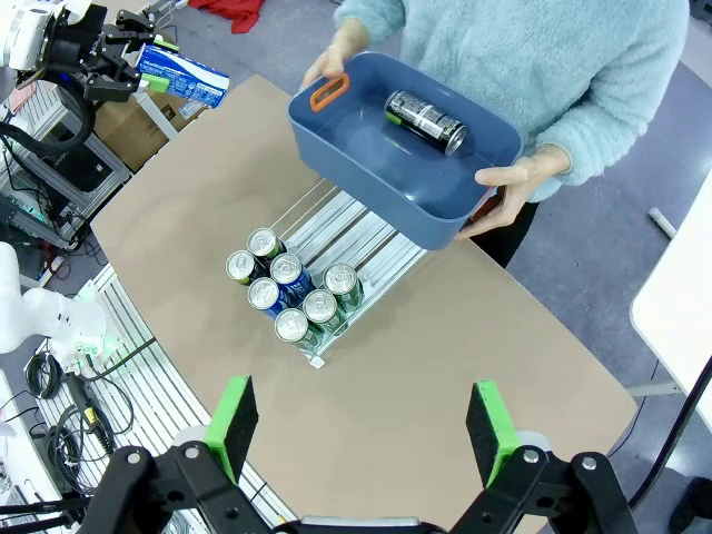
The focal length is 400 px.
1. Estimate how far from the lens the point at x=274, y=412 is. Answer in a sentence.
It's roughly 70.3 centimeters from the lens.
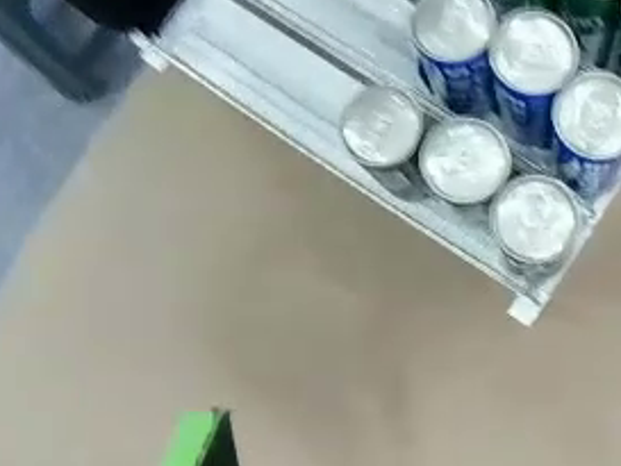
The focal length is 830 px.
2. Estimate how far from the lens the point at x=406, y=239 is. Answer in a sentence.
It's roughly 60.8 centimeters from the lens.
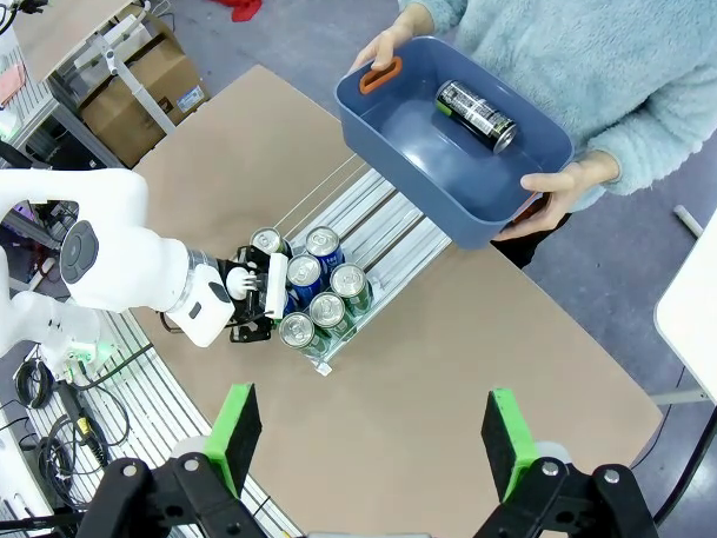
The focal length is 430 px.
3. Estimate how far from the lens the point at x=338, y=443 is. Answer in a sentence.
It's roughly 67.4 centimeters from the lens.
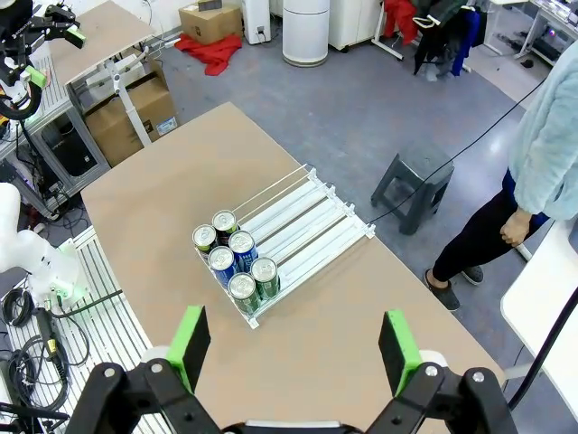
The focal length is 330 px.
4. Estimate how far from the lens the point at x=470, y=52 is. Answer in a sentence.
It's roughly 284.6 centimeters from the lens.
